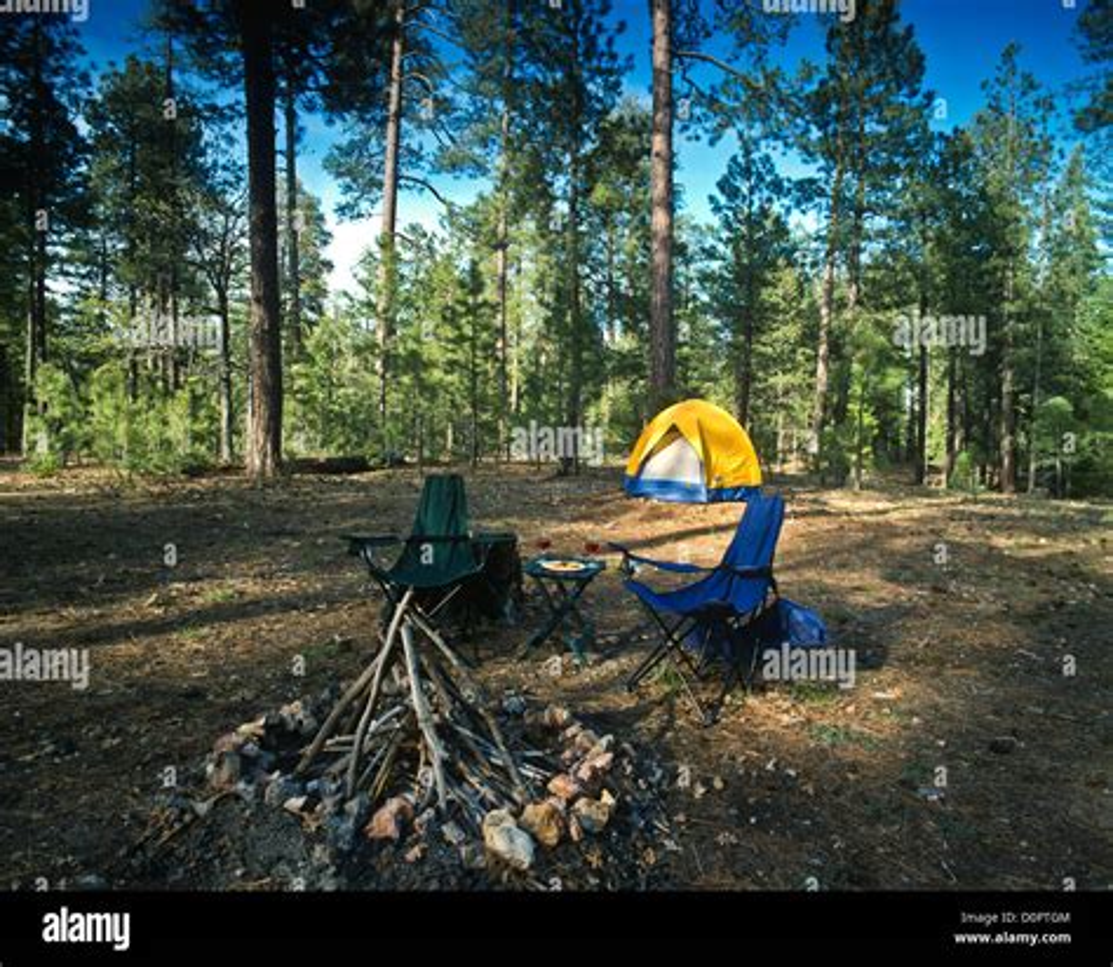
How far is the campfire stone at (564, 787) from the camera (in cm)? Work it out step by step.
Endpoints: (546, 787), (580, 787)
Real span ≈ 14.1 cm
Span in the image = 580 - 546 = 34 px
Focal length ≈ 650 px
Depth = focal length × real span / span in the image = 650 × 14.1 / 34 = 269.6 cm
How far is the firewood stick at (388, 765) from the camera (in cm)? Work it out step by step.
Endpoints: (402, 719), (373, 801)
Real span ≈ 36.4 cm
Span in the image = √((402 - 373)² + (801 - 719)²) = 87 px
Depth = focal length × real span / span in the image = 650 × 36.4 / 87 = 272.0 cm
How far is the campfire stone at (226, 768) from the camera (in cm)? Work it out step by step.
Endpoints: (225, 752), (225, 789)
Real span ≈ 15.8 cm
Span in the image = 789 - 752 = 37 px
Depth = focal length × real span / span in the image = 650 × 15.8 / 37 = 277.6 cm
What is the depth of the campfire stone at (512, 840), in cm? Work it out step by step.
Endpoints: (484, 817), (532, 864)
Real span ≈ 24.6 cm
Span in the image = √((532 - 484)² + (864 - 817)²) = 67 px
Depth = focal length × real span / span in the image = 650 × 24.6 / 67 = 238.7 cm
